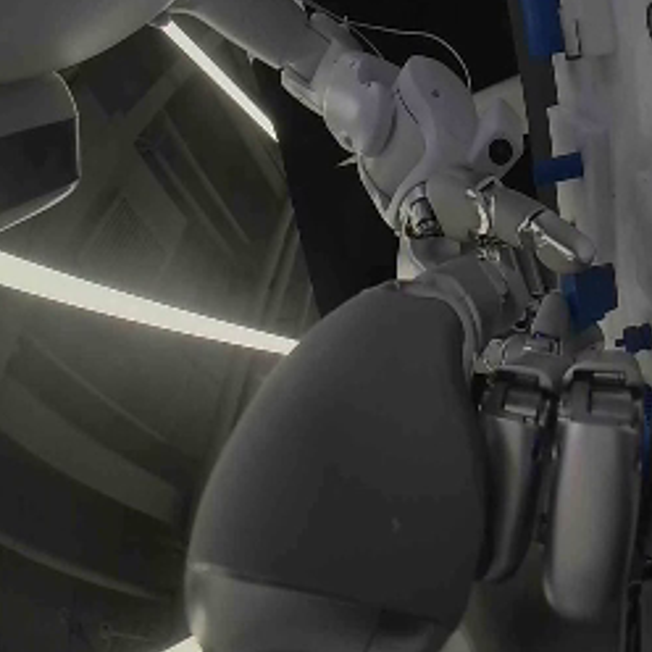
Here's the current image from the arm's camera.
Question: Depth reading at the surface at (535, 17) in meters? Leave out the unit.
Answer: 0.18

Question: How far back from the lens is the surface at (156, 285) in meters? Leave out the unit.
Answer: 2.41

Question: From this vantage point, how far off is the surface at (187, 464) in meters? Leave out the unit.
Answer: 2.62

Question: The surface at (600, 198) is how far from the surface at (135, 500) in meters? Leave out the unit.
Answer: 2.77

